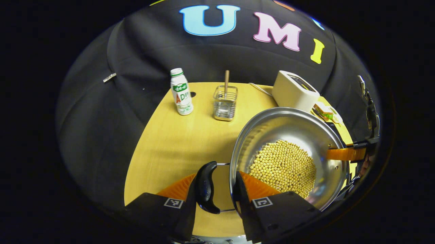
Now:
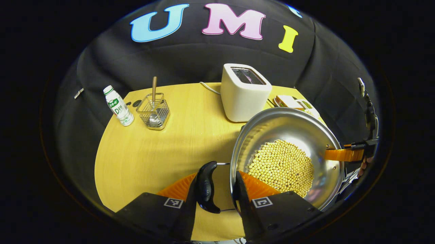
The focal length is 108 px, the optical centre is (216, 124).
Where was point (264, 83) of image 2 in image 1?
[314, 90]
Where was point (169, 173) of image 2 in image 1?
hidden
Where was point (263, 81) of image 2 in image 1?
[312, 88]
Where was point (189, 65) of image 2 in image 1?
[239, 66]
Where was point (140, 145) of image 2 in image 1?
[209, 135]
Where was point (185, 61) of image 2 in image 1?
[236, 62]
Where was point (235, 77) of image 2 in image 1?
[297, 84]
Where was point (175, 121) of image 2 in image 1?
[242, 114]
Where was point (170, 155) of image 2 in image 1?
hidden
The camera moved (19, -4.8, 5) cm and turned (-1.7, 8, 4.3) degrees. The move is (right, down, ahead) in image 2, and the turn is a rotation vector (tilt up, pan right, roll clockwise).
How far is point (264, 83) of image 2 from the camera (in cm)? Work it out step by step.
Same point in image 1: (314, 90)
Lens distortion: too large to triangulate
Depth ≈ 28.1 cm
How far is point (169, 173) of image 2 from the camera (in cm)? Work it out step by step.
Same point in image 1: hidden, so can't triangulate
Depth ≈ 25.4 cm
